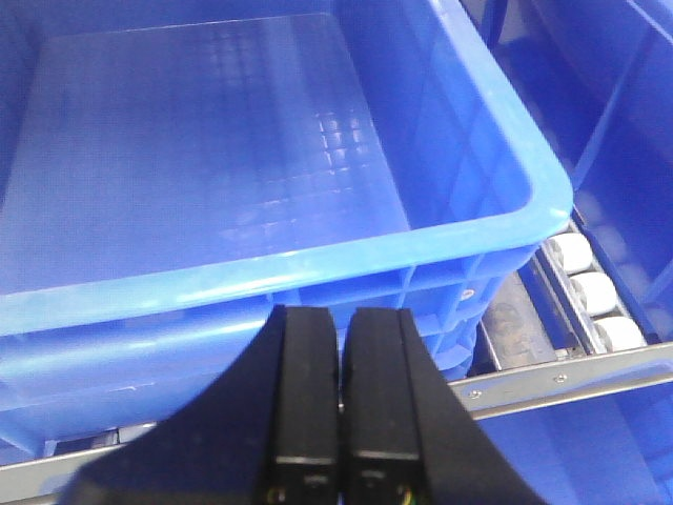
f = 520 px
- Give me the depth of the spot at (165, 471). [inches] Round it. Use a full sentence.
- The spot at (165, 471) is at a depth of 3 inches.
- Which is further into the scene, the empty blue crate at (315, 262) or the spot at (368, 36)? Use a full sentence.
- Measured from the camera, the farther of the empty blue crate at (315, 262) and the spot at (368, 36) is the spot at (368, 36).
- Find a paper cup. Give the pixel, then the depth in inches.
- I can't answer that: there isn't a paper cup in the photo.
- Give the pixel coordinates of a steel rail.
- (568, 374)
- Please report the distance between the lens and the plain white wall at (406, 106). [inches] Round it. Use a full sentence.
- I can't find the plain white wall in this picture.
